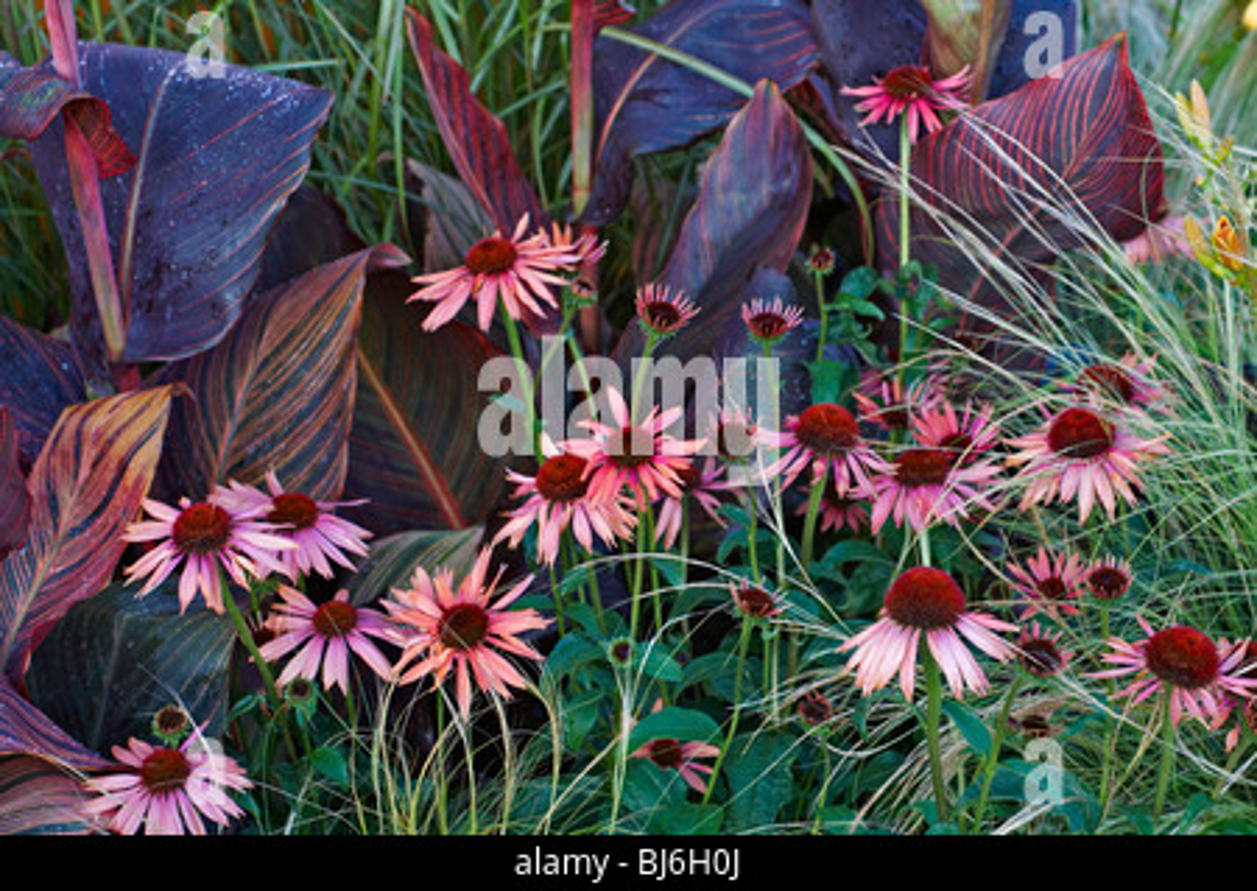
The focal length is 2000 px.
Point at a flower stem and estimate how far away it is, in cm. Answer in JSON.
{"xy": [934, 730], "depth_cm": 97.8}
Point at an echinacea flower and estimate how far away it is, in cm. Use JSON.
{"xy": [928, 624], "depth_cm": 94.9}
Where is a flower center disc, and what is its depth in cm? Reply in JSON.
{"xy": [925, 599], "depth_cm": 94.7}
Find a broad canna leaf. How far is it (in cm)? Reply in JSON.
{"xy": [182, 191], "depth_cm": 126.8}
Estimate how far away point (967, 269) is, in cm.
141.6
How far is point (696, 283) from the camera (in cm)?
132.5
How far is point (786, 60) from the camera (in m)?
1.451
